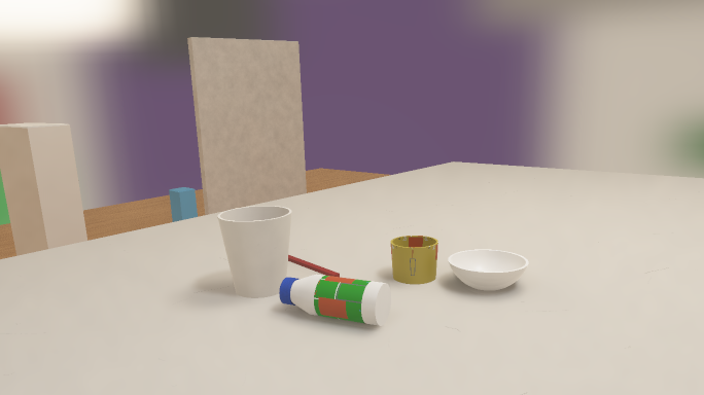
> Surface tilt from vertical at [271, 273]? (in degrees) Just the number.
8
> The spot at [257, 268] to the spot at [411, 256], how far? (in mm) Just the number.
185
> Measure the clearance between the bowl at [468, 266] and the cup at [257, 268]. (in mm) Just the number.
193
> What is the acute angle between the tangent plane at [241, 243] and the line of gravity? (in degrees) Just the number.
8
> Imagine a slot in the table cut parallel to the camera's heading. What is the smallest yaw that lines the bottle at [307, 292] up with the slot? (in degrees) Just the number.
65
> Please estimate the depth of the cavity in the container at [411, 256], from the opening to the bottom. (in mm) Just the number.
43
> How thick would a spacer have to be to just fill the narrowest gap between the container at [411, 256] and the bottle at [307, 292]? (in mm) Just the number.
101
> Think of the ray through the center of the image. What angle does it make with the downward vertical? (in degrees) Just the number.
79
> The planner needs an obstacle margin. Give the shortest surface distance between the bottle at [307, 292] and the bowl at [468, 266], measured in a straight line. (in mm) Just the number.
105
